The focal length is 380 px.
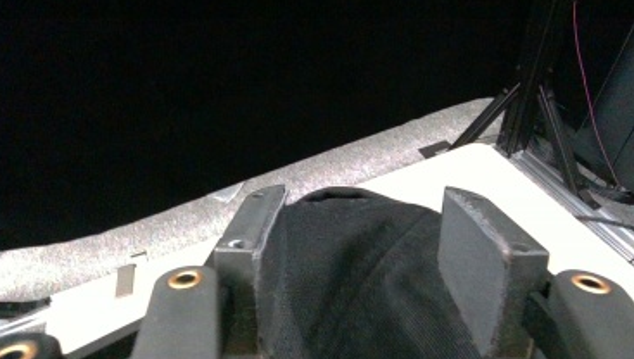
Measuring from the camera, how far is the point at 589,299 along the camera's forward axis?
0.062 meters

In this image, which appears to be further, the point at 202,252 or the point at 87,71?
the point at 87,71

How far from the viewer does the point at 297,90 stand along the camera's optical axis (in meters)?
1.099

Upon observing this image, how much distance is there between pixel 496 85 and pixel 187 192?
1.137 meters

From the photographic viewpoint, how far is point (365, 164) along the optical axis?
52.10 inches

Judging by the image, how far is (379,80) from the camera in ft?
3.861

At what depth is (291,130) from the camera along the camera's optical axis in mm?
1186

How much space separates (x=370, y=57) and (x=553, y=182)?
2.667ft

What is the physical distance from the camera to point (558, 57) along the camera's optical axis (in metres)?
1.199

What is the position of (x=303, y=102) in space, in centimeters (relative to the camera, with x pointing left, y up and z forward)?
(4.0, 23.0, 113.3)

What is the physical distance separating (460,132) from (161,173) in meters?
1.038

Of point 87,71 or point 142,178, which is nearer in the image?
point 87,71

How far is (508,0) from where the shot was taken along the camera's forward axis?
111.3 cm

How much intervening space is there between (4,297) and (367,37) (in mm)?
1404

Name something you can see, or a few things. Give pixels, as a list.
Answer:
- black cap (349, 323)

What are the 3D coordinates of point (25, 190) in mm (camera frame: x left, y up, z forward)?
(775, -30, 1009)

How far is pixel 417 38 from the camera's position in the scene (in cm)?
111.8
